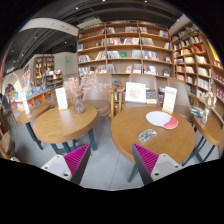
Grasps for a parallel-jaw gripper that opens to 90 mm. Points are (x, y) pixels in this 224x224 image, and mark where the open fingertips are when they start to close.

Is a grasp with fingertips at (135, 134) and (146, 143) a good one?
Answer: No

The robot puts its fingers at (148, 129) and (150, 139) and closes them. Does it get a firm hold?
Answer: No

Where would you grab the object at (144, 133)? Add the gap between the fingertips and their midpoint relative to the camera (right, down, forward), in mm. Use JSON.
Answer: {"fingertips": [[141, 132], [152, 139]], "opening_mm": 82, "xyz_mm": [183, 127, 427]}

